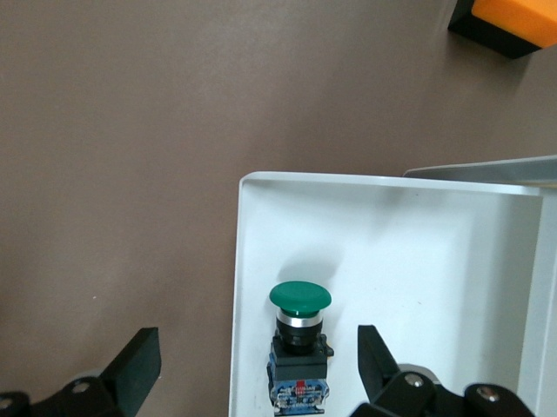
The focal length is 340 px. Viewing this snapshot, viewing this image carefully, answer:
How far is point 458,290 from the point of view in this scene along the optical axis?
0.805 ft

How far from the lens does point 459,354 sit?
249mm

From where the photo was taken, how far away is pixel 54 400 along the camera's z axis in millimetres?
99

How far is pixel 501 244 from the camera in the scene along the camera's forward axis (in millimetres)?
224

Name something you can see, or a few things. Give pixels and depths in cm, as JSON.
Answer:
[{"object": "green-capped button", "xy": [300, 348], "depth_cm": 23.0}]

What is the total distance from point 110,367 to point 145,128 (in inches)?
8.44

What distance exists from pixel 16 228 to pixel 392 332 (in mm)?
318

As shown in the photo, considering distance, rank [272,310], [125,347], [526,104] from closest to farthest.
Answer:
[125,347] → [272,310] → [526,104]

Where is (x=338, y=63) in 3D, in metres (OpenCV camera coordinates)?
(0.052, -0.130, 0.298)

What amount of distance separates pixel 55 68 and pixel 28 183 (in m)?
0.097

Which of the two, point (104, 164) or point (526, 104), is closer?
point (104, 164)

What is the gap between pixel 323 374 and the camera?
231 millimetres

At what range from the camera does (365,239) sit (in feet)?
0.823

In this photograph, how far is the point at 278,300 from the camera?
0.228m

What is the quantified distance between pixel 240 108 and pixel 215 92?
25 millimetres

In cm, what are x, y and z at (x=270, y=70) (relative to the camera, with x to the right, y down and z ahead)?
(-0.9, -12.0, 29.0)

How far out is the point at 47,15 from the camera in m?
0.263

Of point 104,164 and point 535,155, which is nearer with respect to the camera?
point 104,164
